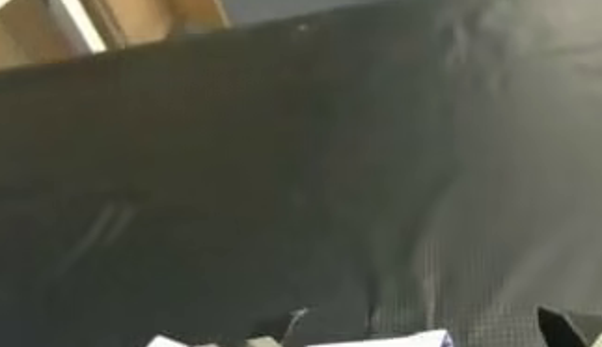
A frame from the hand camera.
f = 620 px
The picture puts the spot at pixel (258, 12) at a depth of 107.7 in.
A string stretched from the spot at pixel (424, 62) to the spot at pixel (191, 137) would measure 6.8 in.
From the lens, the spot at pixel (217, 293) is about 12.9 in away.
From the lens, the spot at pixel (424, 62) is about 16.7 in away.
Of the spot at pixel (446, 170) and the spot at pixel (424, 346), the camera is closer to the spot at pixel (424, 346).
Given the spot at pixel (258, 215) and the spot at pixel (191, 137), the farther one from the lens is the spot at pixel (191, 137).
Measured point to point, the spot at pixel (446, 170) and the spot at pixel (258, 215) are 4.4 in apart.
